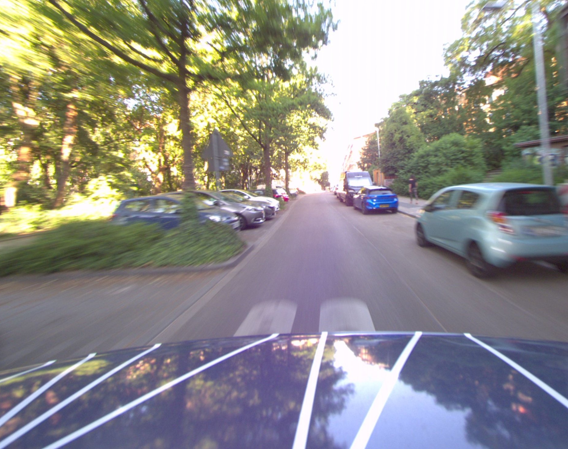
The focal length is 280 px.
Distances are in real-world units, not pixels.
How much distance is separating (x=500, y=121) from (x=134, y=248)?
24.7 metres

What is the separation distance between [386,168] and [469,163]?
8.00 metres

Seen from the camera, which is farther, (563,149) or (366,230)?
(563,149)

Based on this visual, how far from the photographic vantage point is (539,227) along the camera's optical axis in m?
3.52

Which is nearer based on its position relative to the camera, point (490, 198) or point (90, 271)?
point (490, 198)

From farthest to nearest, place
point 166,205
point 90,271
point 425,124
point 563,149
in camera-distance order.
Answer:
point 425,124
point 563,149
point 166,205
point 90,271

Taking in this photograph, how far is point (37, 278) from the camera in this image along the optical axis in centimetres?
619

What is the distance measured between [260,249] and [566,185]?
10.3m

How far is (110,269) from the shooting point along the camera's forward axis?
6.17 m

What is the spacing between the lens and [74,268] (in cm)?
633

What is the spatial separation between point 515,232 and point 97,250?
24.8 ft

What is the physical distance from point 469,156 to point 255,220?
52.9 feet

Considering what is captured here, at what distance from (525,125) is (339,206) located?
48.1 ft

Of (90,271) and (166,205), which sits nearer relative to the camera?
(90,271)

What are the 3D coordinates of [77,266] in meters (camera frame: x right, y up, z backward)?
(-4.03, -0.78, -6.41)

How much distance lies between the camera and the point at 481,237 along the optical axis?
154 inches

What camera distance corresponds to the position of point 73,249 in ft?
20.5

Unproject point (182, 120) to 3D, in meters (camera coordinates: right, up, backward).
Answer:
(-2.18, 2.33, -6.34)

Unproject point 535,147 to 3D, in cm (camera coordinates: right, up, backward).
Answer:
(1473, 444, -1379)

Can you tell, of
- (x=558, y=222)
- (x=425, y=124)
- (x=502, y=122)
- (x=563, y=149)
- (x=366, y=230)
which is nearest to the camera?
(x=558, y=222)

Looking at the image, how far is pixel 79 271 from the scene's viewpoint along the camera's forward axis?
625cm

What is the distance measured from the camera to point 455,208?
15.7ft

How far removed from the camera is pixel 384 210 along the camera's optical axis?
13023mm
